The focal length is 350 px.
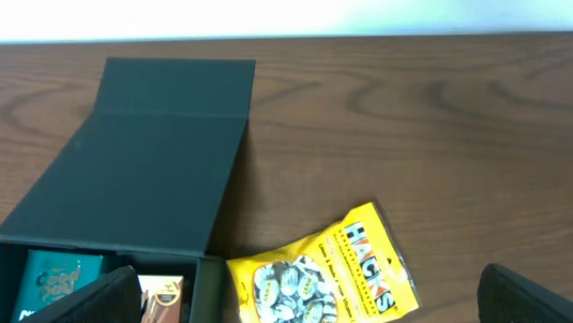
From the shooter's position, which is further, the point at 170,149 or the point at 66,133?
the point at 66,133

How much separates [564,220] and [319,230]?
255 mm

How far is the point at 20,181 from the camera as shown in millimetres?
436

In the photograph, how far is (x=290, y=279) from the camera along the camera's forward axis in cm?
34.0

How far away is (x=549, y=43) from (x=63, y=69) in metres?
0.62

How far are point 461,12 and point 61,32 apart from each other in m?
0.52

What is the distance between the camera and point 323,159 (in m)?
0.40

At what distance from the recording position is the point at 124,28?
0.47 meters

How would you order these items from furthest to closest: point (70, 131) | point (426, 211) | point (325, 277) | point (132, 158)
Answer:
point (70, 131)
point (132, 158)
point (426, 211)
point (325, 277)

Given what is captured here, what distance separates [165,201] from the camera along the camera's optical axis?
1.122ft

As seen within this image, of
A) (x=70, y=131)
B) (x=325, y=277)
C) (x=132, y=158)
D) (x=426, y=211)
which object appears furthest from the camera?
(x=70, y=131)

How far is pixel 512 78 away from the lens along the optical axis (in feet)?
1.29

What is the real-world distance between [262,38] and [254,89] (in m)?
0.07

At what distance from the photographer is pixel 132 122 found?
1.406ft

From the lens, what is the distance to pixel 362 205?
14.75 inches

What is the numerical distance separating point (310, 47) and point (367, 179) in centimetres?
18.4

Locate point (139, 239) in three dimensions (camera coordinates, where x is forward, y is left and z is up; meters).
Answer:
(0.314, 0.130, -0.070)

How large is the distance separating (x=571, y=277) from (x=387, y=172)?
0.21 meters

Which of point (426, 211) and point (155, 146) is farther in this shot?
point (155, 146)

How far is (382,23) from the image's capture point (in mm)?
426

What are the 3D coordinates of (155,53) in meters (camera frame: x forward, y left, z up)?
(0.467, 0.172, 0.143)

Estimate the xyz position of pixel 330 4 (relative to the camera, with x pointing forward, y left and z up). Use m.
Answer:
(0.407, -0.052, 0.184)

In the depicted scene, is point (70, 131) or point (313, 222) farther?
point (70, 131)
